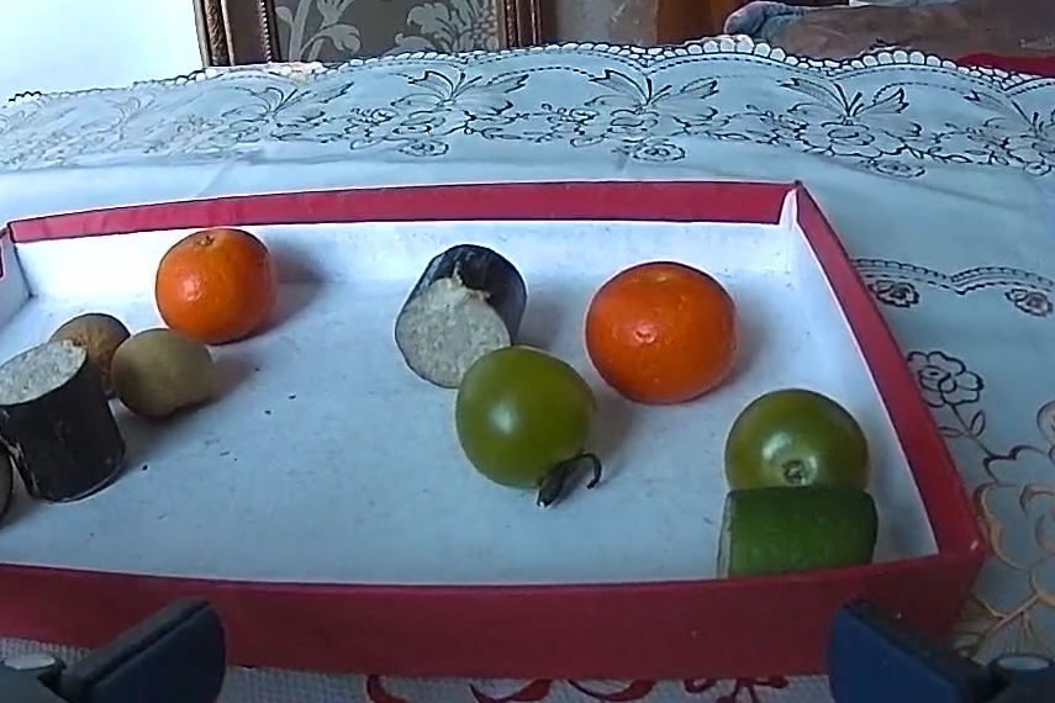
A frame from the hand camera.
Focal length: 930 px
### With fingers that open to 0.8 in, is the large orange at (659, 322) narrow enough for the gripper to close around it?
no

### The green fruit at (789, 439) is fixed in place; which horizontal direction should the tray at (316, 500) be shifted to reach it?
right

### Which side of the image would the tray at (316, 500) move toward on its way to the large orange at (659, 322), the left or the right?
right

### Which way does the large orange at (659, 322) have to go in the picture to reach the tray at (316, 500)? Up or down?
down

### Is the green fruit at (789, 439) located up or down from the large orange at (659, 322), as seen in the picture?
down

